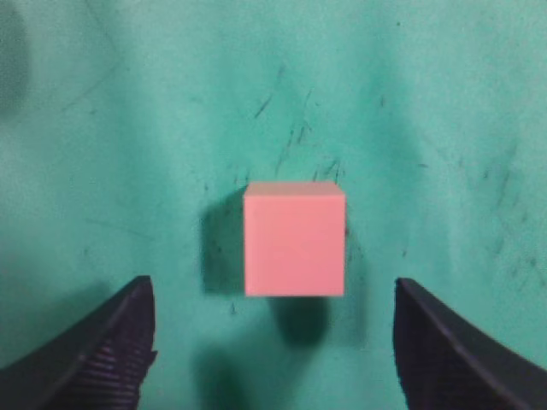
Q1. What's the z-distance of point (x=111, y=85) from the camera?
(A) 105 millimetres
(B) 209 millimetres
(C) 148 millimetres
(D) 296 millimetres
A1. C

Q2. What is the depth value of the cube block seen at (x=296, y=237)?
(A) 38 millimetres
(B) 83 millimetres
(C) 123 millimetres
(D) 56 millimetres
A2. C

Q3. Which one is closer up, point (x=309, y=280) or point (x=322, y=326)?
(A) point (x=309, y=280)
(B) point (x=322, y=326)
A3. A

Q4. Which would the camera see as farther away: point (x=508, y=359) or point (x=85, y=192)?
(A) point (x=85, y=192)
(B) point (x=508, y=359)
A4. A

